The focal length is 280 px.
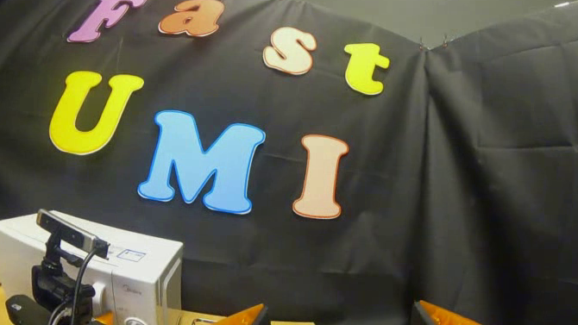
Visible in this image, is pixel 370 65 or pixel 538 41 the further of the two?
pixel 370 65

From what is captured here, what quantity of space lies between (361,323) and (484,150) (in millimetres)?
759

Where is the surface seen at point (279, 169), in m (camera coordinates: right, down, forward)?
(-0.029, 0.024, 0.858)

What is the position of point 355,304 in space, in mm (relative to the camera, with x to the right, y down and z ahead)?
(211, 547, 804)

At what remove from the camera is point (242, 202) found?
0.81 meters

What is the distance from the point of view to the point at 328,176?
887 millimetres

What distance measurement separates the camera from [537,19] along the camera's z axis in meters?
0.52

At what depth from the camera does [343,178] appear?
898mm

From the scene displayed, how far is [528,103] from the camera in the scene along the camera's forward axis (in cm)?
54.3

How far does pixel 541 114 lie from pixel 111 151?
1.23 meters

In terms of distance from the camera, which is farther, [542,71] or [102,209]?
[102,209]

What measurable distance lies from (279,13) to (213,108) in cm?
52.4

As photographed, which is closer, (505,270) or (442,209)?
(505,270)

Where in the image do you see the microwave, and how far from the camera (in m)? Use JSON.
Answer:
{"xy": [130, 277], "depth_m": 0.369}

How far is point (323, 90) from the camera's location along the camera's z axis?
94.4cm

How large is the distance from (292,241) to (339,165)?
12.75 inches

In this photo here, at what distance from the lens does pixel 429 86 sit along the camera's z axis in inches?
38.73

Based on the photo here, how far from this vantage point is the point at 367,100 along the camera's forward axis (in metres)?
0.98
